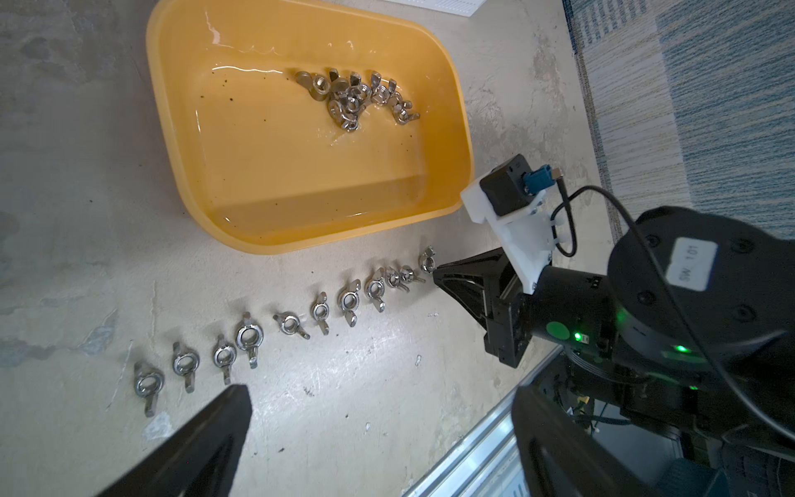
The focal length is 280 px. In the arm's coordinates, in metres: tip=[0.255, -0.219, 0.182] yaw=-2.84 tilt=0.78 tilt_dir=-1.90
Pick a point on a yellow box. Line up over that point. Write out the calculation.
Yellow box: at (285, 183)
Going straight down, the gripper lands at: (286, 329)
Offset right in the image ≈ -0.006 m
Offset up in the image ≈ 0.118 m
Image right, in the arm's axes = (cos(yaw), sin(yaw)) = (cos(-2.84), sin(-2.84)) = (-0.955, -0.297)
Image up, in the arm's axes = (-sin(yaw), cos(yaw)) = (0.297, -0.955)
Move = offset right · image right + offset up · image up = -0.006 · (-0.955, -0.297) + 0.118 · (0.297, -0.955) = (0.041, -0.111) m
New position = tip + move = (0.255, -0.219) + (0.041, -0.111) = (0.296, -0.330) m
Distance to move = √(0.041² + (-0.111)²) = 0.118 m
Lined up before moving (within 0.02 m)? 0.118 ≥ 0.02, so no
